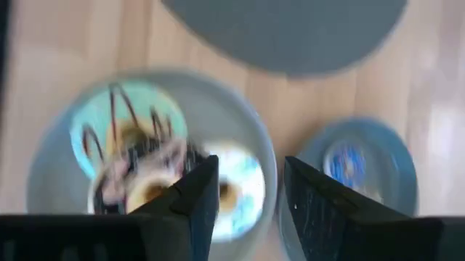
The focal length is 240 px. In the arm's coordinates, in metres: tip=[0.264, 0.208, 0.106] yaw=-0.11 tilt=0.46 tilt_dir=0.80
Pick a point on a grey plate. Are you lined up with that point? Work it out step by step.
Grey plate: at (221, 118)
Spot straight below the gripper: (207, 150)
Gap right in the picture ≈ 0.012 m
Gap up in the picture ≈ 0.029 m
Picture right, in the arm's axes = (cos(yaw), sin(yaw)) = (cos(-0.11), sin(-0.11)) = (0.994, -0.110)
Picture up, in the arm's axes = (-sin(yaw), cos(yaw)) = (0.110, 0.994)
Move = gap right · picture right + gap up · picture up = 0.012 · (0.994, -0.110) + 0.029 · (0.110, 0.994) = (0.015, 0.028) m
Goal = tip + move = (0.264, 0.208) + (0.015, 0.028) = (0.279, 0.236) m
Length of the move = √(0.015² + 0.028²) = 0.032 m
Lined up (within 0.02 m)? 0.032 ≥ 0.02, so no
